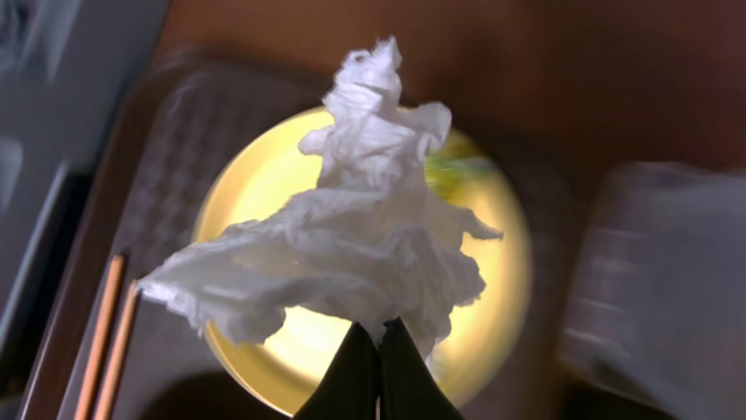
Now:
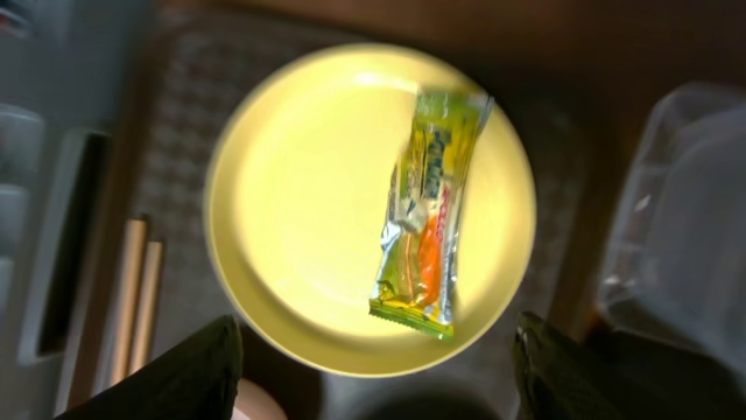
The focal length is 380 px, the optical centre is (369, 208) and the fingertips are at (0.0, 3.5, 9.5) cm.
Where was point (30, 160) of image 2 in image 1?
[6, 189]
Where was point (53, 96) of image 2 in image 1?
[39, 131]
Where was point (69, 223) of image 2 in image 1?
[42, 259]
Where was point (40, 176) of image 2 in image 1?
[13, 207]
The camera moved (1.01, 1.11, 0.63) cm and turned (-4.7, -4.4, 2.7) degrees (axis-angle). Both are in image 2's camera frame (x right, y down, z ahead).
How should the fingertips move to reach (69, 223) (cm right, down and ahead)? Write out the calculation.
Same point in image 1: (42, 259)
Lens distortion: small
With the camera's turn undone = (42, 259) rotated by (4.7, 4.4, -2.7) degrees = (94, 239)
Disparity in x = 94 - 69 = 25 px
Pixels from centre = 94 - 369 = -275 px
Depth = (focal length * move right - pixels from centre * move ahead) / disparity = (380 * 1.01 - (-275) * 0.63) / 25 = (383.8 - (-173.25)) / 25 = 557.05 / 25 = 22.3 cm
Right of the camera: about -17.9 cm
Down from the camera: about 0.9 cm
Offset = (right, down, depth) - fingertips = (-17.9, 0.9, 22.3) - (0.0, 3.5, 9.5) = (-17.9, -2.6, 12.8) cm
Between the fingers? no
